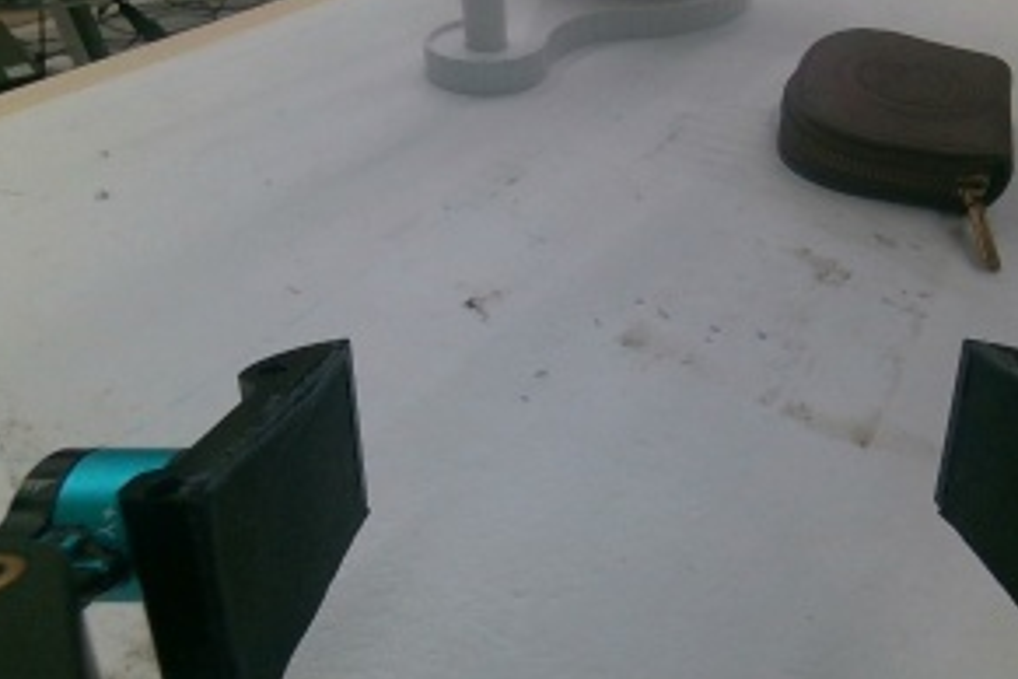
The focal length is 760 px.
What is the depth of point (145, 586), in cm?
6.8
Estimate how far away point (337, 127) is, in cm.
32.0
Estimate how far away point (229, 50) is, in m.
0.378
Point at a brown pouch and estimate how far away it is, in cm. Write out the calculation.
Pixel: (897, 113)
Edges: (798, 66), (1011, 172)
Apparent size = sqrt((1011 - 798)^2 + (172 - 66)^2) = 238 px
Actual size ≈ 9.3 cm
Depth = focal length * actual size / apparent size = 760 * 9.3 / 238 = 29.7 cm
